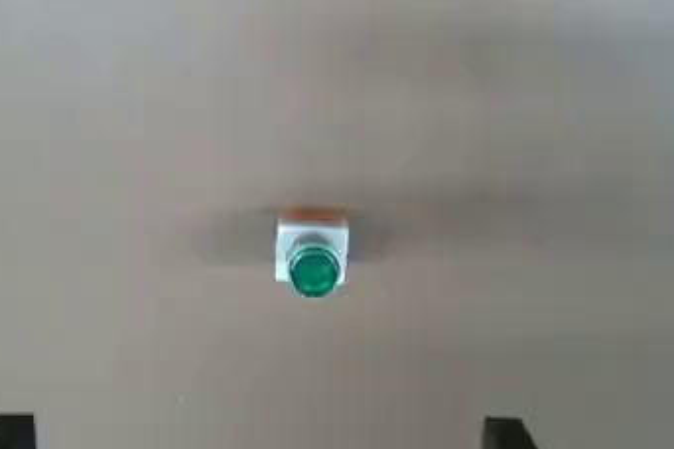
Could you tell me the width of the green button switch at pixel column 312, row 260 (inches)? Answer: 1
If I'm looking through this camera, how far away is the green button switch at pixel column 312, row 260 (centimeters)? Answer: 38
